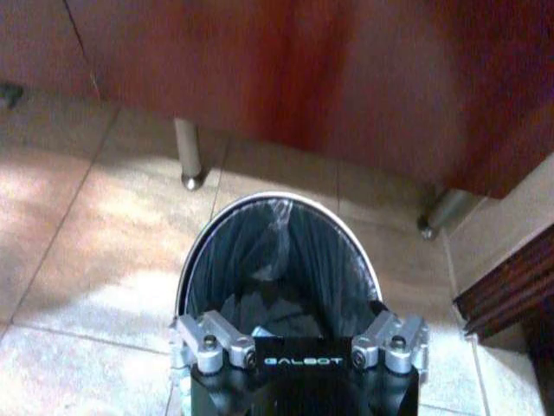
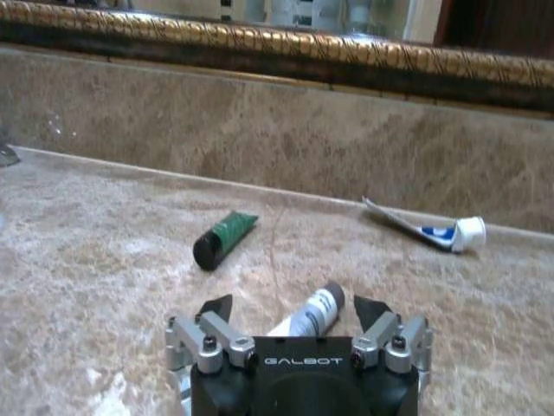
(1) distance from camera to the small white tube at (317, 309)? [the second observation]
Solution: 215 mm
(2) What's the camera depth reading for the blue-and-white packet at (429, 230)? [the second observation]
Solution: 376 mm
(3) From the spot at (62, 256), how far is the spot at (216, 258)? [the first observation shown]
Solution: 412 mm
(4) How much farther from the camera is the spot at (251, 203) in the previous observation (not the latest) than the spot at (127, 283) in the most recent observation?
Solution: 117 mm
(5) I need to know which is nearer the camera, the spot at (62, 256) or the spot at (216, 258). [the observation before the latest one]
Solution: the spot at (216, 258)
